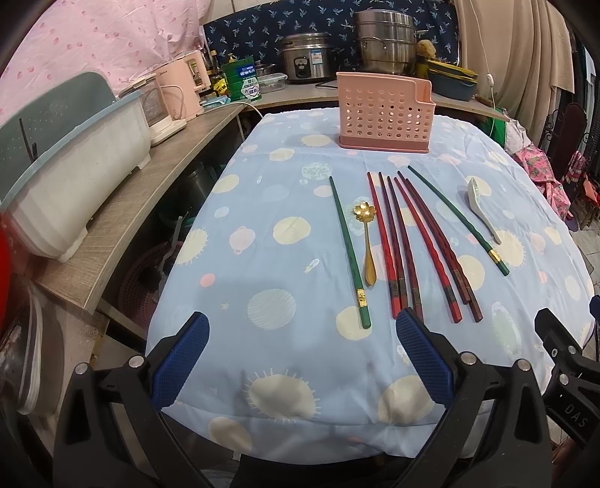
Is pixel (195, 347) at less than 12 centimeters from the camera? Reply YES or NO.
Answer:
YES.
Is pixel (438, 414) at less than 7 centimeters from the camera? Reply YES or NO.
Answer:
NO.
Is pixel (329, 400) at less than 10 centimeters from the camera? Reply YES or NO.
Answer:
NO.
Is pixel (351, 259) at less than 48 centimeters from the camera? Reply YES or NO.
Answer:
YES.
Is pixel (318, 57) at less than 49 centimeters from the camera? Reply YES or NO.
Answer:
NO.
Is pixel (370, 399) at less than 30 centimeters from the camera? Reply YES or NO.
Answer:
YES.
